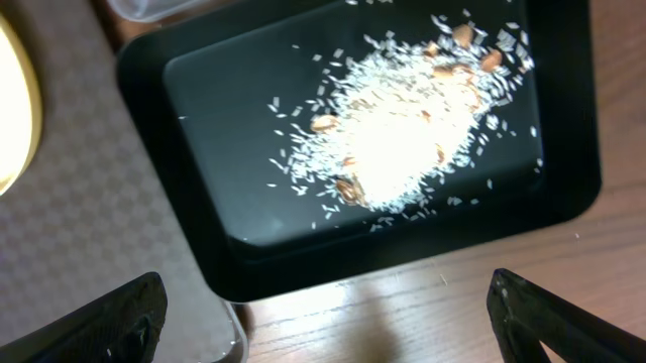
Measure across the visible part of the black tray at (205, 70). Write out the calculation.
Real size ≈ 27.4 cm
Opposite edges: (157, 173), (592, 67)
Apparent size = √((592 - 157)² + (173 - 67)²) = 448 px
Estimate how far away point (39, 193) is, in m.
0.257
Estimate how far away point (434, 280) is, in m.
0.275
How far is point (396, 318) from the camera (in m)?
0.287
